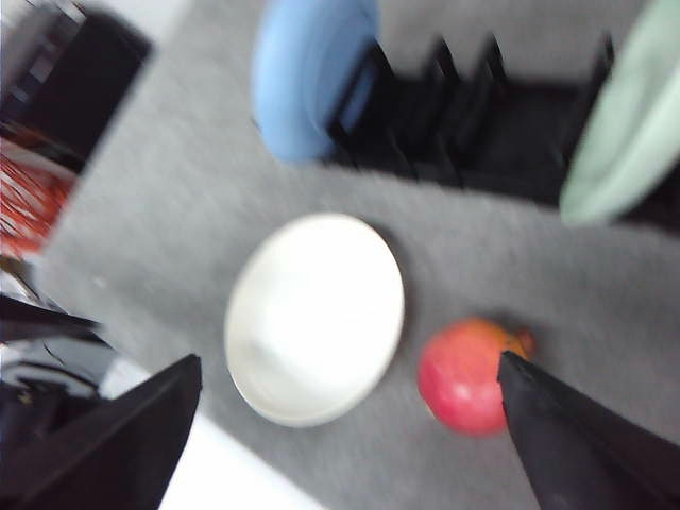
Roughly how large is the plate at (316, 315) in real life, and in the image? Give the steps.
Physical span ≈ 20.5 cm
Edges: (314, 215), (314, 425)
Span in the image = 425 - 215 = 210 px
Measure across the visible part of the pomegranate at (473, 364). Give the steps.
Physical span ≈ 7.7 cm
Edges: (449, 427), (490, 321)
Span in the image = √((490 - 449)² + (427 - 321)²) = 114 px
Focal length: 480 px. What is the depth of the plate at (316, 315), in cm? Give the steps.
Distance from the camera = focal length × physical span / span in the image = 480 × 20.5 / 210 = 46.9 cm
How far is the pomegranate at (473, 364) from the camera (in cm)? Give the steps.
Distance from the camera = focal length × physical span / span in the image = 480 × 7.7 / 114 = 32.4 cm
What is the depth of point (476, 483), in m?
0.351
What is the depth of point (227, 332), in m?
0.500
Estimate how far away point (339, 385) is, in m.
0.425
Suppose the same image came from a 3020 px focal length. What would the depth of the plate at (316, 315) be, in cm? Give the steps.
Distance from the camera = focal length × physical span / span in the image = 3020 × 20.5 / 210 = 294.8 cm
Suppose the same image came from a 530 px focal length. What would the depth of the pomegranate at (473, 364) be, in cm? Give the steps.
Distance from the camera = focal length × physical span / span in the image = 530 × 7.7 / 114 = 35.8 cm
